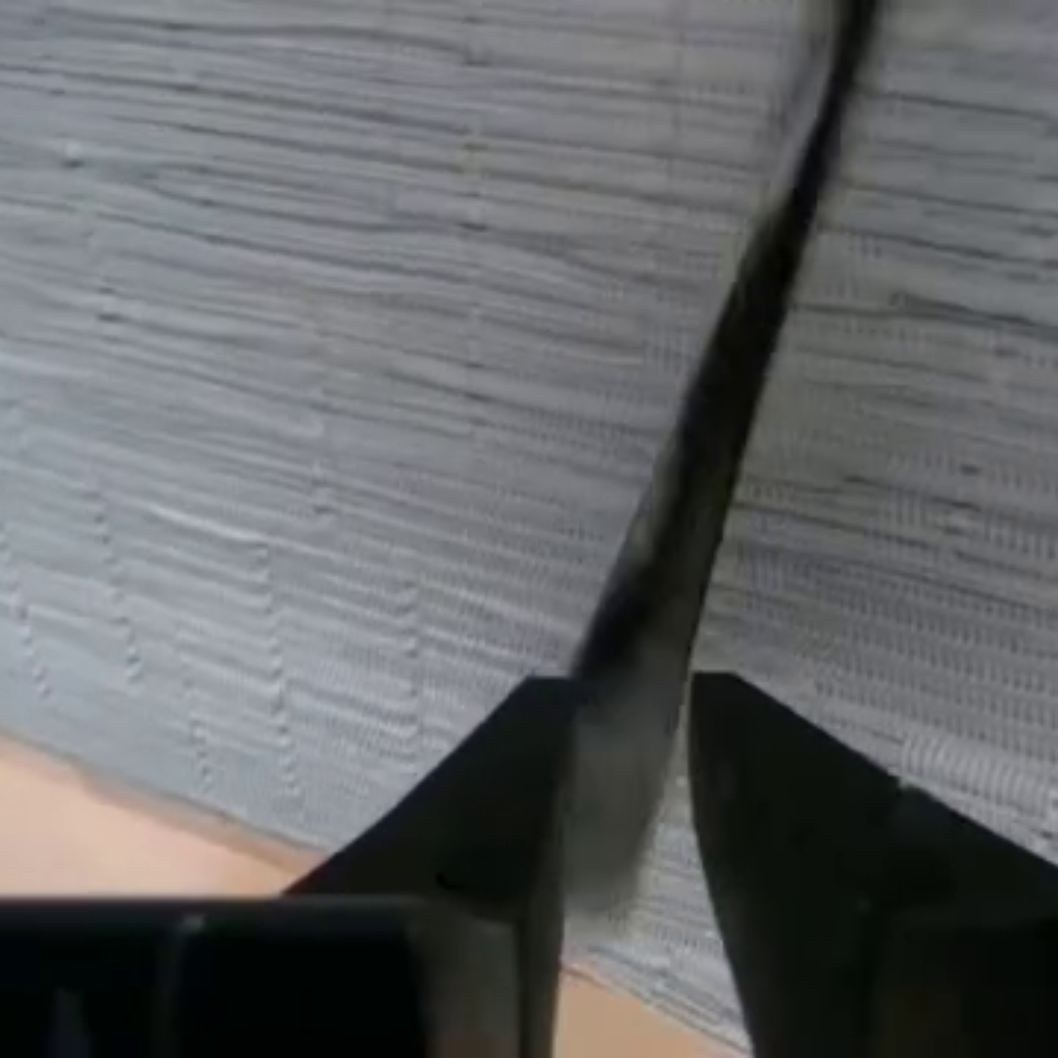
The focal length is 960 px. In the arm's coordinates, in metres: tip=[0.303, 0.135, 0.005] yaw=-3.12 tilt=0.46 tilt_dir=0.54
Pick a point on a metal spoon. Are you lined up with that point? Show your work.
Metal spoon: at (692, 530)
Going straight down, the gripper lands at: (663, 652)
Gap right in the image: about 0.001 m
Gap up in the image: about 0.018 m
Image right, in the arm's axes = (cos(yaw), sin(yaw)) = (cos(-3.12), sin(-3.12)) = (-1.000, -0.022)
Image up, in the arm's axes = (-sin(yaw), cos(yaw)) = (0.022, -1.000)
Move = gap right * image right + gap up * image up = 0.001 * (-1.000, -0.022) + 0.018 * (0.022, -1.000) = (-0.001, -0.018) m
Goal = tip + move = (0.303, 0.135) + (-0.001, -0.018) = (0.302, 0.117) m
Distance to move = sqrt((-0.001)^2 + (-0.018)^2) = 0.018 m
Lined up (within 0.02 m)? 0.018 < 0.02, so yes
